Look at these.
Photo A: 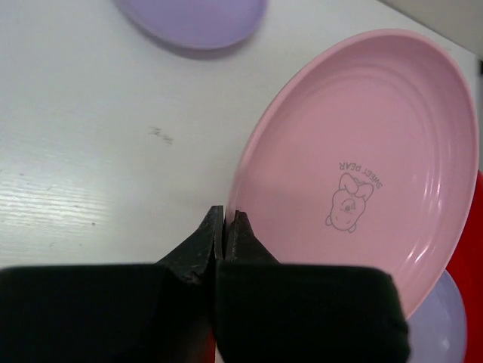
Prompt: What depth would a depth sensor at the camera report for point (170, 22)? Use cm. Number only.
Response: 34.7

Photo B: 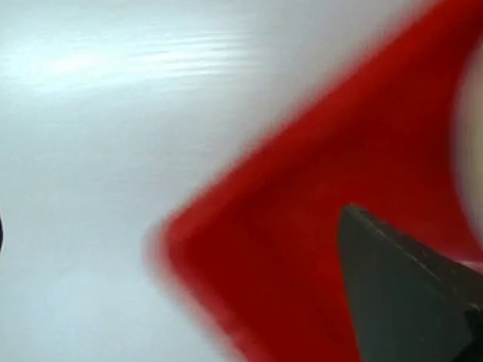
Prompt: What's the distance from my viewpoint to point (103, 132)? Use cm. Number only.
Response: 35.1

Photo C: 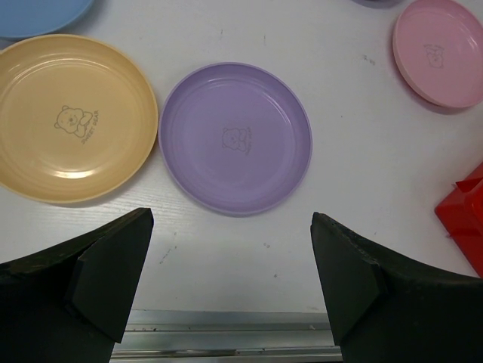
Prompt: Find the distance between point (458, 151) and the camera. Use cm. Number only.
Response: 48.3

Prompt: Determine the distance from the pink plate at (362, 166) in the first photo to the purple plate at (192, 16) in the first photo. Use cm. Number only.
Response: 29.3

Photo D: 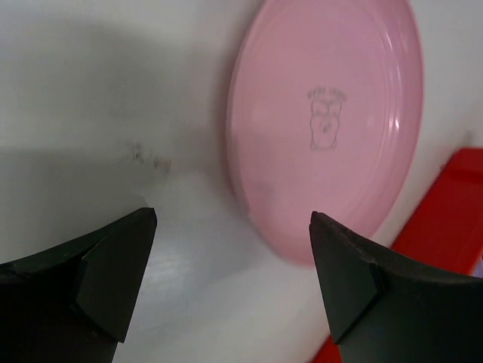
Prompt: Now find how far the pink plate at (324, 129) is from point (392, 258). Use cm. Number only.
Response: 15.1

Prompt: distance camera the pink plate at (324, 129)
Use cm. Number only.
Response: 22.2

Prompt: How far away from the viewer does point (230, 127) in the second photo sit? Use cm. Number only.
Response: 34.1

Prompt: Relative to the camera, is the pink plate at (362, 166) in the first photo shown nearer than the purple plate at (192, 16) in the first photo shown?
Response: Yes.

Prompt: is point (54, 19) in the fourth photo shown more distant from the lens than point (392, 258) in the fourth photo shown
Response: Yes.

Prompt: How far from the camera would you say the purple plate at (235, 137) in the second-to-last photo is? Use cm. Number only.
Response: 39.9

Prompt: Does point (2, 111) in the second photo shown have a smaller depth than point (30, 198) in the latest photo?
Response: No.

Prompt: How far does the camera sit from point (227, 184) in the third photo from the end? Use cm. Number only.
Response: 25.2

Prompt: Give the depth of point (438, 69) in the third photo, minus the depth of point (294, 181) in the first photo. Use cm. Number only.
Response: 33.4

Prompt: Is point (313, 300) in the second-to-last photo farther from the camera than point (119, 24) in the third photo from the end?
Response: Yes.

